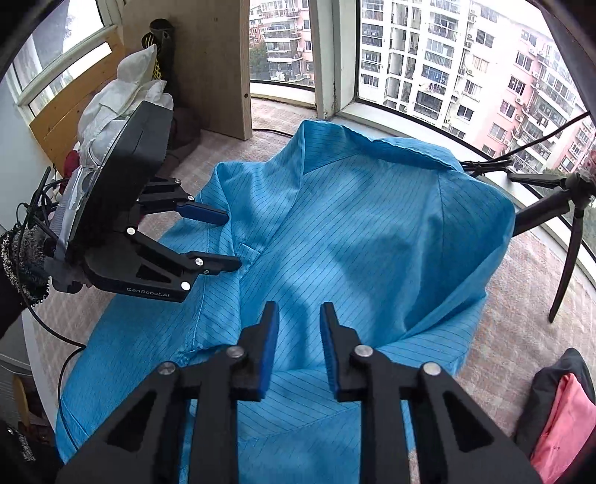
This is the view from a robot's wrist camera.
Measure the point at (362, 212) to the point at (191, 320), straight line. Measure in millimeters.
Just about 181 mm.
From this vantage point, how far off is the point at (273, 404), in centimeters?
Close to 11.5 cm.
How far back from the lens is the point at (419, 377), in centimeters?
6.3 cm or so.
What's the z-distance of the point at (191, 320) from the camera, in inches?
It's 6.6 in away.
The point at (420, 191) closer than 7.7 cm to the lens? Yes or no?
No
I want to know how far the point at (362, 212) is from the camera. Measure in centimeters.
About 21.0 cm from the camera.
